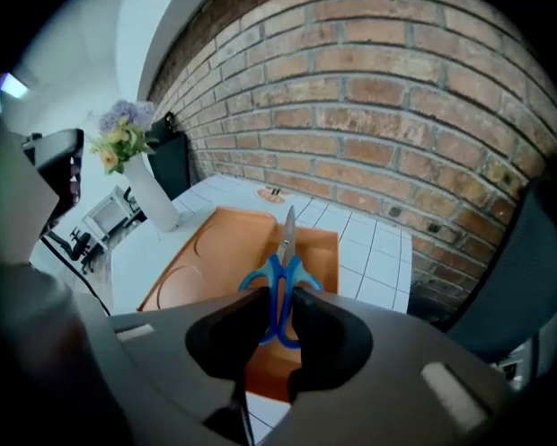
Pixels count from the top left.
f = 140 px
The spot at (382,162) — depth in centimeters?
22.4
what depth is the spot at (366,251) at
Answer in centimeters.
24.5
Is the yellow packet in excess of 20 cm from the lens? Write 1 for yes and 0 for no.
not in frame
